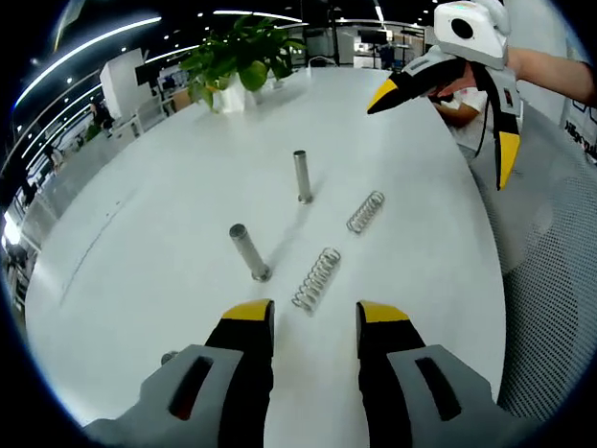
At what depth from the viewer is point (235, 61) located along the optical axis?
14.48 inches

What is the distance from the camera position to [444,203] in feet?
0.623

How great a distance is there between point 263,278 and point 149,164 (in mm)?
457

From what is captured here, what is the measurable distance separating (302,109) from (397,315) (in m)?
0.495

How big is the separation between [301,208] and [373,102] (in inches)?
5.77

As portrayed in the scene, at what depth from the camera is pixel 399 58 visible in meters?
3.588

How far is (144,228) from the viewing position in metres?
0.230

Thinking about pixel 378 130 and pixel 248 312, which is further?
pixel 378 130

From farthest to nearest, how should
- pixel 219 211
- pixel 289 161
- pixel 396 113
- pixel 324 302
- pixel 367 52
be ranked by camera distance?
pixel 367 52
pixel 396 113
pixel 289 161
pixel 219 211
pixel 324 302

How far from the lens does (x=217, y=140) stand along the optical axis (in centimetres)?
39.0

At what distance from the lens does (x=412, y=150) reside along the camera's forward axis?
0.272 m

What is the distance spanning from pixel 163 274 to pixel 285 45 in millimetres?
604

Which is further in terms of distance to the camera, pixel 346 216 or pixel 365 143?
pixel 365 143

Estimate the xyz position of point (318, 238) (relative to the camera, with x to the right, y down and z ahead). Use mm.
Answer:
(18, 13, 185)

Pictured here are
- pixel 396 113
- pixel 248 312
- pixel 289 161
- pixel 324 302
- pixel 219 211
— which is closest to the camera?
pixel 248 312

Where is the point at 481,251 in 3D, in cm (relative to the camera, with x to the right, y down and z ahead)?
(18.3, 3.1, 14.1)

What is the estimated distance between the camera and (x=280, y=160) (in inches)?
11.25

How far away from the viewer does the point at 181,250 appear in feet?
0.641

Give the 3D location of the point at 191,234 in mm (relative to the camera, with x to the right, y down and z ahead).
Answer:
(-123, 13, 210)

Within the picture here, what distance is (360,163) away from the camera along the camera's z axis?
0.848 feet

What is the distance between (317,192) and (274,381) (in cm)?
19.2

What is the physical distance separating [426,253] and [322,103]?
48.7cm

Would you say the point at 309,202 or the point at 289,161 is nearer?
the point at 309,202
